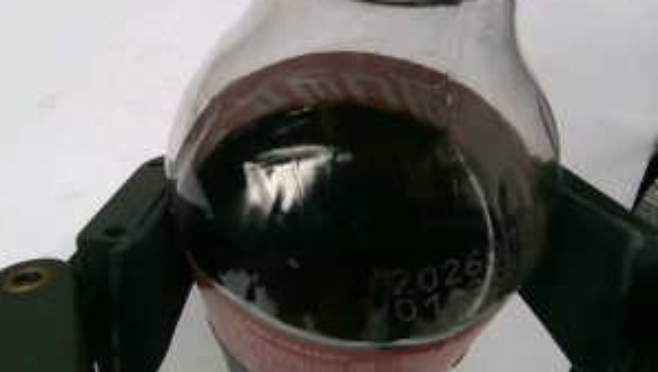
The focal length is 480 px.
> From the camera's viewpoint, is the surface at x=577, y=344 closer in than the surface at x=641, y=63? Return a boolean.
true
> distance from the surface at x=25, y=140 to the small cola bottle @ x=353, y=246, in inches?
9.2 inches
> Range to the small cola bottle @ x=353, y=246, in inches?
2.7 inches
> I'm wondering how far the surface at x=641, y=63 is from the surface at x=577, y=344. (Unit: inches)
12.6 inches
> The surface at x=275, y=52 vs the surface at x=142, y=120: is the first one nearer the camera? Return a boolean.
true
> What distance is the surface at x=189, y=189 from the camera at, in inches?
3.1 inches
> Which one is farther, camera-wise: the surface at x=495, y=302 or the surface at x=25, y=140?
the surface at x=25, y=140
